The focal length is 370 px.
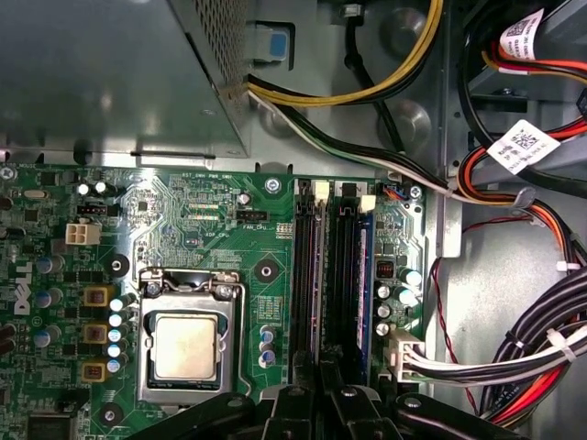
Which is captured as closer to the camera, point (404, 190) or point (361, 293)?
point (361, 293)

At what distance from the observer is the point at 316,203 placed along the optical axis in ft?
0.55

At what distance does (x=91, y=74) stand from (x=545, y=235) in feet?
0.75

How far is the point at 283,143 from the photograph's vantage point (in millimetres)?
195

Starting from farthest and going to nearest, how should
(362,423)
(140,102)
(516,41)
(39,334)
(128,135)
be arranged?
(39,334) > (128,135) > (516,41) > (140,102) > (362,423)

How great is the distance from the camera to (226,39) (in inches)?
4.34

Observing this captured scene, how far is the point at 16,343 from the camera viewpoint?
0.18 meters

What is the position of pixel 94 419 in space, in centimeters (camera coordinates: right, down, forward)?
(-10.0, 9.8, 18.1)

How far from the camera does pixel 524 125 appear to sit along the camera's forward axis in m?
0.11

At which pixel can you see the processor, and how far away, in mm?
[185, 346], 177 mm

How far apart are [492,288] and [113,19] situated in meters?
0.21

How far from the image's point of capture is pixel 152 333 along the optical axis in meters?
0.18

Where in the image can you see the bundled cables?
(513,349)

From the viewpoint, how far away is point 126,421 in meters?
0.18

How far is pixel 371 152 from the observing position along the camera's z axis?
183 millimetres

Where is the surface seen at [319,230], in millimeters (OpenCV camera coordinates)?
(12, 3, 167)

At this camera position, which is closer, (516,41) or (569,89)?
(516,41)

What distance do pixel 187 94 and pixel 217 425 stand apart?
0.09 meters

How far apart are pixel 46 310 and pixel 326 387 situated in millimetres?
152
